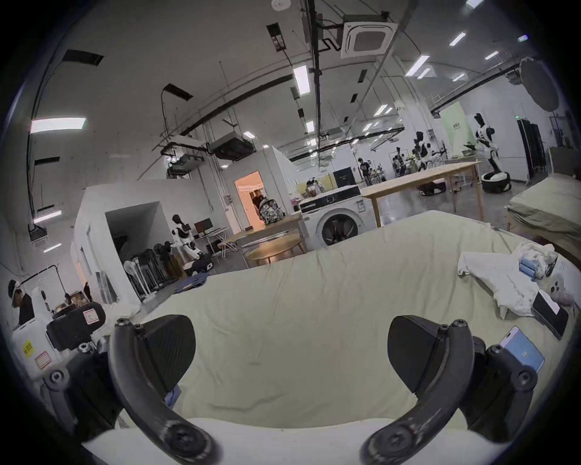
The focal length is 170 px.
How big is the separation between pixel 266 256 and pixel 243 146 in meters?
5.11

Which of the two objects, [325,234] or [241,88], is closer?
[325,234]

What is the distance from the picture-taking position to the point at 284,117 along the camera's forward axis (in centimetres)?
762.9

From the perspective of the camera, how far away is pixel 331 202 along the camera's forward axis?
1.51m

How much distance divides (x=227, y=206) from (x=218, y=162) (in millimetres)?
1978

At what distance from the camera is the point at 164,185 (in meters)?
4.54

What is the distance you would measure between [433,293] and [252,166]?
6.93m

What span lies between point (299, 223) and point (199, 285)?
107.9 cm

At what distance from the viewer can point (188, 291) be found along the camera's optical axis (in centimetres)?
105.3

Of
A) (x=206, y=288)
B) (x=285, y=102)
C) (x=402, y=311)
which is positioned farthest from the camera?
(x=285, y=102)

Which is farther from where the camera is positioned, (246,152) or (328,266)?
(246,152)

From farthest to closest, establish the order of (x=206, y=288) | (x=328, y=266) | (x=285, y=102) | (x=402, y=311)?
(x=285, y=102)
(x=206, y=288)
(x=328, y=266)
(x=402, y=311)

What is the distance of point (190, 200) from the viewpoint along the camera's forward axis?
18.167 feet

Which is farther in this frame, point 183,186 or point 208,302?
point 183,186

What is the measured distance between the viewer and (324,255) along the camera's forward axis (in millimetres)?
947

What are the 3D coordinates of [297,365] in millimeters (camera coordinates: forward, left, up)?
(336, -18, -321)

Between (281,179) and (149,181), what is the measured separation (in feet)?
15.40

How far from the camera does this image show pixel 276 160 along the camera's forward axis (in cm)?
629.5

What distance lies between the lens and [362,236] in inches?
39.15

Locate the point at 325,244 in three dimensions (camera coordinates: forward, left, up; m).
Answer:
(1.638, -0.338, -0.111)

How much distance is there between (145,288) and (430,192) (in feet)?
23.97

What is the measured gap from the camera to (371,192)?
1.51 metres

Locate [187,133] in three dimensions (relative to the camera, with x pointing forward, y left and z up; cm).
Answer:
(358.6, 278.0, 267.2)
